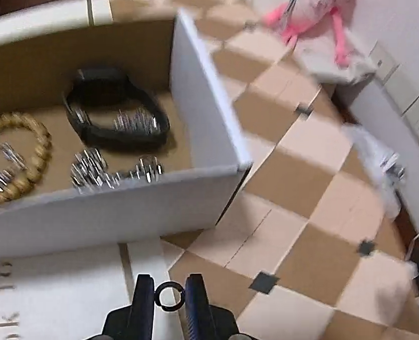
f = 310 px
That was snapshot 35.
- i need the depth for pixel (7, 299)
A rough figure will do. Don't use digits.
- one hundred thirty-five millimetres
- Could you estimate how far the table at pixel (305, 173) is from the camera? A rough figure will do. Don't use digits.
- two hundred fourteen millimetres
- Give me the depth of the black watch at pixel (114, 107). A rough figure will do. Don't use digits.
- two hundred eleven millimetres
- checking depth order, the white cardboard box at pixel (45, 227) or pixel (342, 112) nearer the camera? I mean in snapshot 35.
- the white cardboard box at pixel (45, 227)
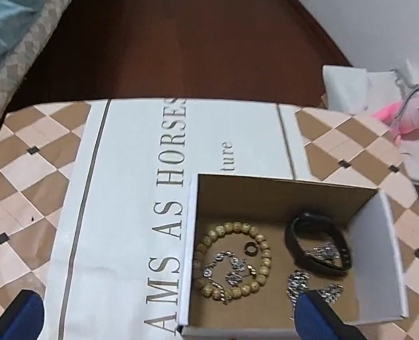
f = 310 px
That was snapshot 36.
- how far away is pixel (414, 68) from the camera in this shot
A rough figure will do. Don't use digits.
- seven hundred ninety-five millimetres
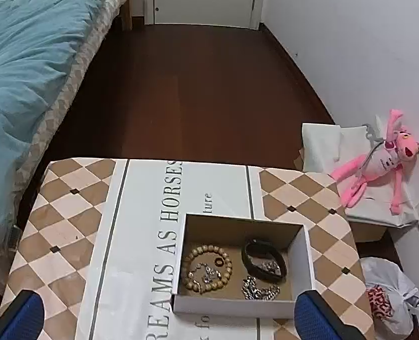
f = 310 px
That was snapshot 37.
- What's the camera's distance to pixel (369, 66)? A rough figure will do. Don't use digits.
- one thousand eighty millimetres
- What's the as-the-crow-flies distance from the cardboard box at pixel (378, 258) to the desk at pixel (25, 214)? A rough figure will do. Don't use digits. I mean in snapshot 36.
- three hundred fifty millimetres
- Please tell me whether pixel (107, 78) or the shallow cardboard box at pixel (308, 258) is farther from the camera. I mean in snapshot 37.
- pixel (107, 78)
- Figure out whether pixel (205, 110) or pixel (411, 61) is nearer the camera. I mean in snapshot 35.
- pixel (205, 110)
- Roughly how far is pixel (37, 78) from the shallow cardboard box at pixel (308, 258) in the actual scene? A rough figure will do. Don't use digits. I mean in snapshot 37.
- six hundred thirty-three millimetres
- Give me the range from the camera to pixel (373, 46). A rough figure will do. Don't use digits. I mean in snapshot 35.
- six hundred fifty-three millimetres
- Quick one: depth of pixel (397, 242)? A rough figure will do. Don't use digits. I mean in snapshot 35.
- two hundred millimetres
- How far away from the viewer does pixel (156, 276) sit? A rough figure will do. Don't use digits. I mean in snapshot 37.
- four hundred eleven millimetres
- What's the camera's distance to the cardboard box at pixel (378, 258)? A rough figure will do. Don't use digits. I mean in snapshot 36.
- two hundred thirty-nine millimetres
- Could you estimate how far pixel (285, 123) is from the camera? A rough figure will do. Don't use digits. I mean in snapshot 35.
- two hundred thirty-five millimetres
